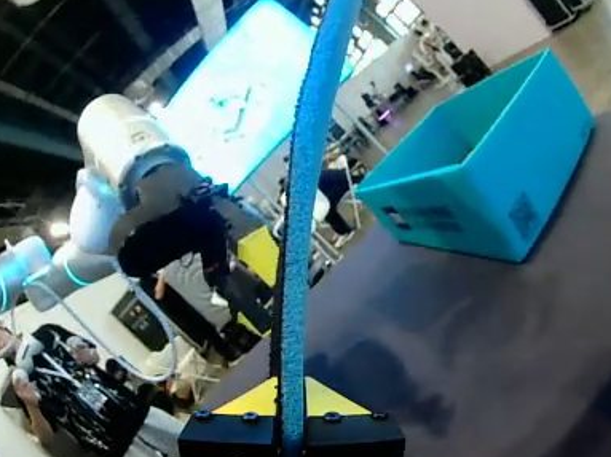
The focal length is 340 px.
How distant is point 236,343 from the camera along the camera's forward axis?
3182 millimetres

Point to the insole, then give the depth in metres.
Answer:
[311,182], 0.076 metres

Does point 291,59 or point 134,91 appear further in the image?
point 134,91

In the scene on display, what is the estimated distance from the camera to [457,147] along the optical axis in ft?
2.303

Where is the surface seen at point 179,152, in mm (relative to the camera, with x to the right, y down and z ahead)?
(-136, -85, 341)

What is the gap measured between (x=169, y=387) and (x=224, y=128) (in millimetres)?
3254

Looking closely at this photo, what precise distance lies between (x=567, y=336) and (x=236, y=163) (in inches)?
67.91

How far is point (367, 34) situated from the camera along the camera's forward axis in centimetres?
624.0

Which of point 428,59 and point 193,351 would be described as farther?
point 428,59

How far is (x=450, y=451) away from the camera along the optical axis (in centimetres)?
22.1

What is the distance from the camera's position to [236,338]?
10.372 feet

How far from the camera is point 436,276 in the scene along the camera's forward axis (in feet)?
1.545

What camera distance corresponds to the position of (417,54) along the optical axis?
6.151 meters

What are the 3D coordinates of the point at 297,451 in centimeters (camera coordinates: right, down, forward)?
(-0.2, 5.9, 7.5)

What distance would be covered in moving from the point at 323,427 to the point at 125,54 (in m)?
6.157

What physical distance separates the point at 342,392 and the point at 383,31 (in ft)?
24.278

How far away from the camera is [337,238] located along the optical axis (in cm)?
399.3

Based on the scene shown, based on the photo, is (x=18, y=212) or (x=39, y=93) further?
(x=18, y=212)
